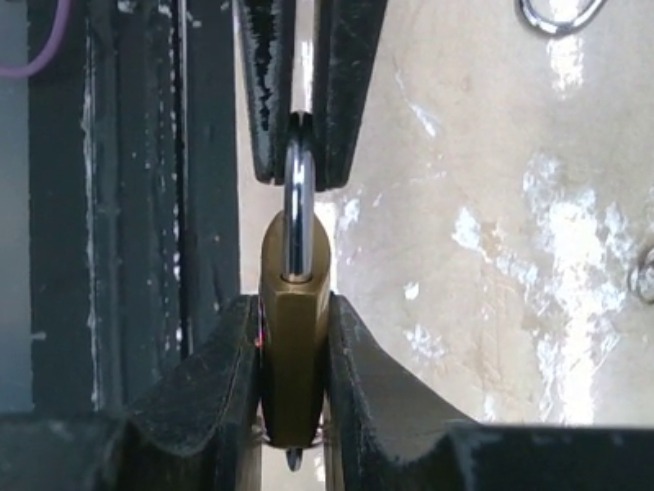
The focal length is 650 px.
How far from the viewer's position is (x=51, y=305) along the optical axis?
42.9 centimetres

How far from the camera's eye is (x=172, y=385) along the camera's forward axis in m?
0.090

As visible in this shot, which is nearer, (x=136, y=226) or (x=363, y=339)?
(x=363, y=339)

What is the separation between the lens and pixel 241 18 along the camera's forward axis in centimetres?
9.0

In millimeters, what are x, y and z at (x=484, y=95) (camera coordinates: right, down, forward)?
(91, -86, 372)

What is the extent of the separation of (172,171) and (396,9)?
17.3cm

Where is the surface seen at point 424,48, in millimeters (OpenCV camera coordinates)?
(57, -117, 380)

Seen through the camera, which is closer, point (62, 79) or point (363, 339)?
point (363, 339)

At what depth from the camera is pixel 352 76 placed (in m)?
0.097

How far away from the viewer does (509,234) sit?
371 mm

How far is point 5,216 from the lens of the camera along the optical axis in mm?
437

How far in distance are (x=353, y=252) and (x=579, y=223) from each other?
0.129 m

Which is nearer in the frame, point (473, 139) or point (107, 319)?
point (473, 139)

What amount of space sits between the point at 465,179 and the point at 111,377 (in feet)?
0.850

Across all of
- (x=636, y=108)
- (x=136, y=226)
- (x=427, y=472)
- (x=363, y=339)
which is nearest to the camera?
(x=427, y=472)

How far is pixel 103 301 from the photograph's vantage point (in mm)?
422

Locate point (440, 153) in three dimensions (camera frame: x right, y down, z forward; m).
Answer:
(0.066, -0.054, 0.378)

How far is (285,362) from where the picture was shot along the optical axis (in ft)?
0.365

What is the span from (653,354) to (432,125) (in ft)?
0.573

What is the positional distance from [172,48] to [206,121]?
0.180ft

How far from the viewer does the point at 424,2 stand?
37.9 centimetres

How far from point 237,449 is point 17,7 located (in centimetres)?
45.9

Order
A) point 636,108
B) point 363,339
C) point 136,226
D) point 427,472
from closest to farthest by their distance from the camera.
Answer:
point 427,472
point 363,339
point 636,108
point 136,226
